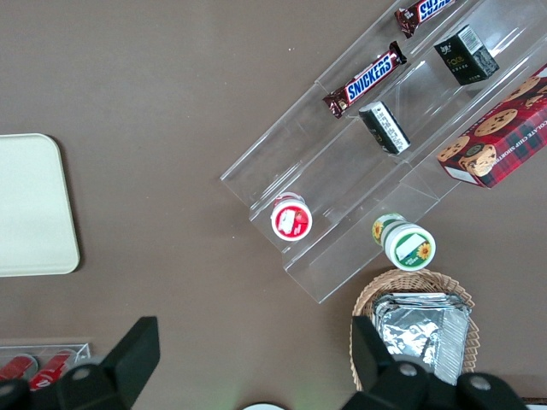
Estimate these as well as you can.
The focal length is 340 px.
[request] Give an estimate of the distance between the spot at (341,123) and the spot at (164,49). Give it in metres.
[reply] Approx. 0.314 m
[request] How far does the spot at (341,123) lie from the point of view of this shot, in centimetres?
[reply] Approx. 58.0 cm
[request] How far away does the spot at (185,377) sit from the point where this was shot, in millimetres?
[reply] Approx. 691 mm
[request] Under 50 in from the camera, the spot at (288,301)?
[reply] Yep
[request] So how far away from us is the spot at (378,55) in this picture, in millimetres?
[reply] Approx. 549 mm
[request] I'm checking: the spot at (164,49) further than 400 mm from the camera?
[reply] Yep
